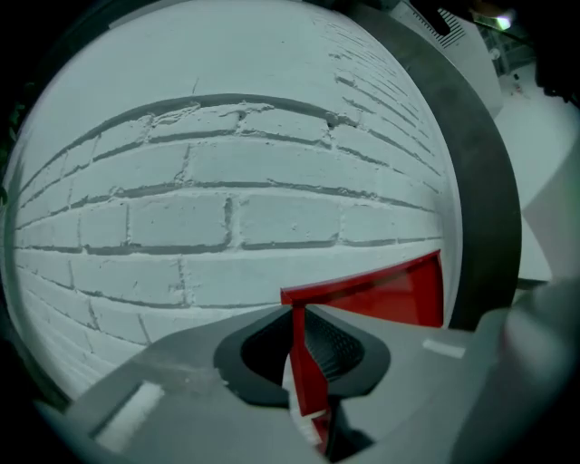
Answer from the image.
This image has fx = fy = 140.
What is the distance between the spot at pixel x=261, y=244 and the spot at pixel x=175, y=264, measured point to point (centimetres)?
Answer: About 9 cm.
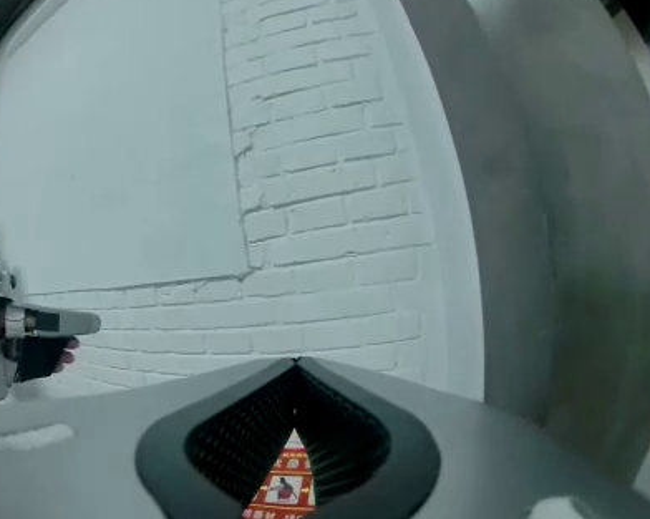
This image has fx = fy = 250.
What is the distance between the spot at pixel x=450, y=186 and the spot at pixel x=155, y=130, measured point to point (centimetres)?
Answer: About 71 cm.
